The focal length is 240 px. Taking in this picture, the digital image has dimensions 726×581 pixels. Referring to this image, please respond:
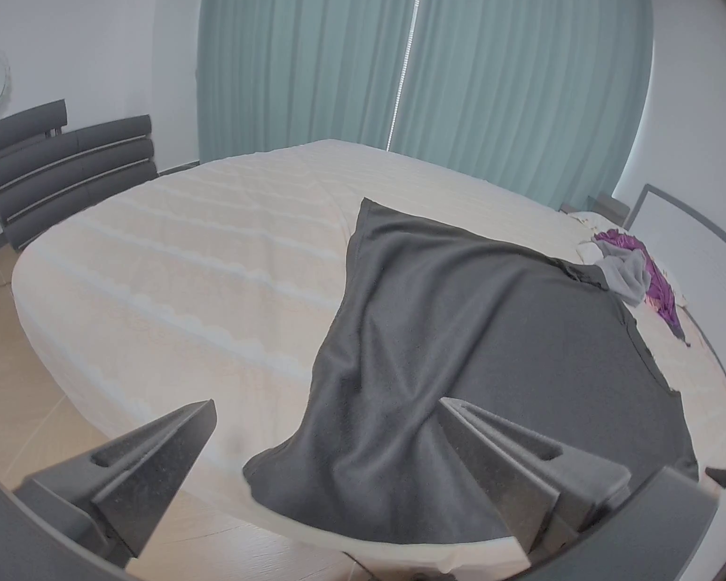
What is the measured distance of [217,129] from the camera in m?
1.558

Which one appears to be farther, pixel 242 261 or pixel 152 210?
pixel 152 210

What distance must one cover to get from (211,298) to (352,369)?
13.5cm

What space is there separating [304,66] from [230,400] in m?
1.937

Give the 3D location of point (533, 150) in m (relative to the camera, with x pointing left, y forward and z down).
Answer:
(-1.136, 1.288, -0.881)

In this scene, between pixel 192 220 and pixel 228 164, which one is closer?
pixel 192 220

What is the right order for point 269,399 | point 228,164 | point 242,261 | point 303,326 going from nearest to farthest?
point 269,399, point 303,326, point 242,261, point 228,164

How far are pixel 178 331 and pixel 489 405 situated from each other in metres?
0.248

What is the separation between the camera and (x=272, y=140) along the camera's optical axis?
1.576 m

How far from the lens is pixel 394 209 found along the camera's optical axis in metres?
0.446

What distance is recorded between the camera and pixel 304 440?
125 millimetres

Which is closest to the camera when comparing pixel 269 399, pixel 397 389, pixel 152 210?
pixel 269 399

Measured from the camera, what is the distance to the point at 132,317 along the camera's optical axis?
0.484 feet

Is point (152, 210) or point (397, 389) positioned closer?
point (397, 389)

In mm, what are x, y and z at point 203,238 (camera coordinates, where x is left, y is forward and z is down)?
(190, 251, -63)

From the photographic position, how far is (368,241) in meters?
0.307

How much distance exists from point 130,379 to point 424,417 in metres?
0.209

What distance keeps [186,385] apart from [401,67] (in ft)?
5.897

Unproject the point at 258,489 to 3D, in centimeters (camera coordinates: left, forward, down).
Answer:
(5.2, 10.0, 10.8)

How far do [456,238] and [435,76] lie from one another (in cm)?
145.2

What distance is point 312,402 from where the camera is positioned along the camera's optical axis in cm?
14.6

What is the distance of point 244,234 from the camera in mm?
275

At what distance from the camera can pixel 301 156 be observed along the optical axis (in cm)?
71.1
